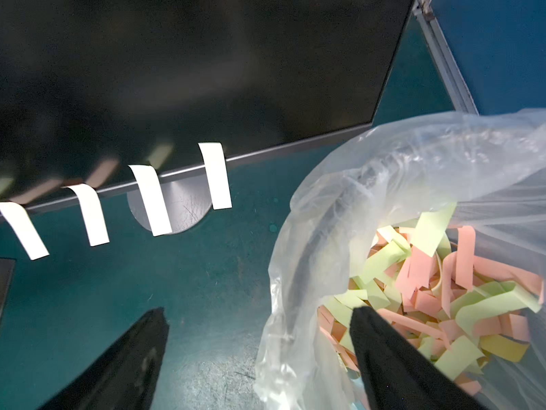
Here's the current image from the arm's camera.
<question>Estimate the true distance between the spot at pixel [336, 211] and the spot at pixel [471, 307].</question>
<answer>They're about 230 mm apart.</answer>
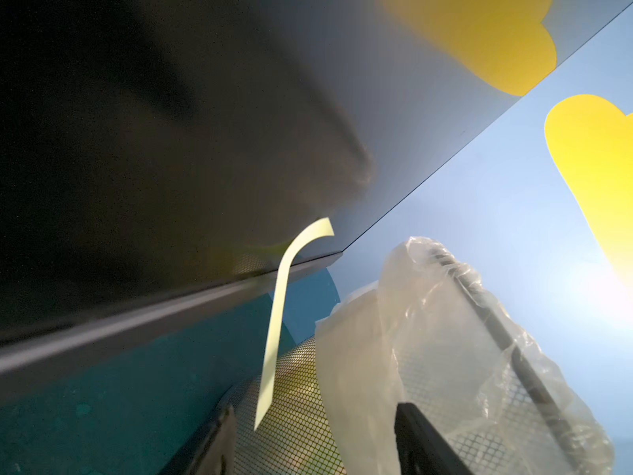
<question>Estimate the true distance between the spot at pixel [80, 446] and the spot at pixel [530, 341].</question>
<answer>They're about 288 mm apart.</answer>
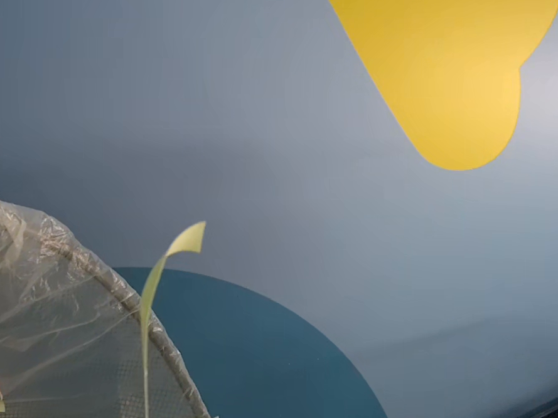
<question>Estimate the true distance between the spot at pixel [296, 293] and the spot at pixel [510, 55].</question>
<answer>They're about 271 mm apart.</answer>
